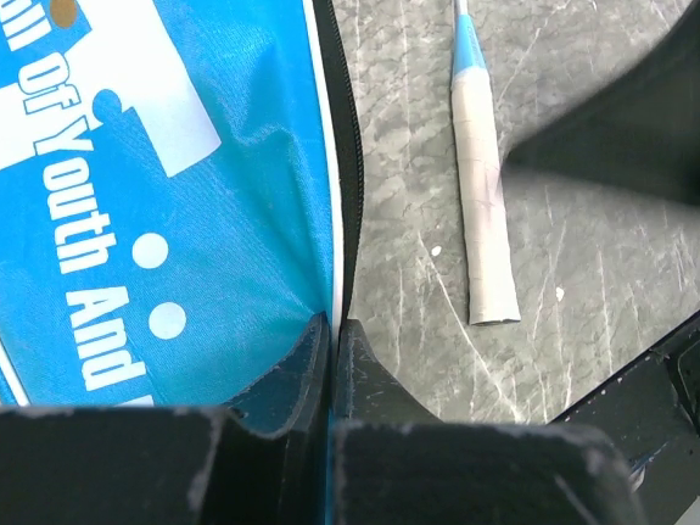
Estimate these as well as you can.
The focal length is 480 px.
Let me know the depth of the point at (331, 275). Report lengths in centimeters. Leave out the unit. 13.8
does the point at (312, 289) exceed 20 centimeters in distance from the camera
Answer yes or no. No
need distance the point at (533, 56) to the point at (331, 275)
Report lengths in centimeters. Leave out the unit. 31.3
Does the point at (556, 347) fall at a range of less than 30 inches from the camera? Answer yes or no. Yes
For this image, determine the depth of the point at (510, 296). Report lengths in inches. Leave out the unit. 11.0
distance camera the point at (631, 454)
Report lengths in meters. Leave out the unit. 0.332
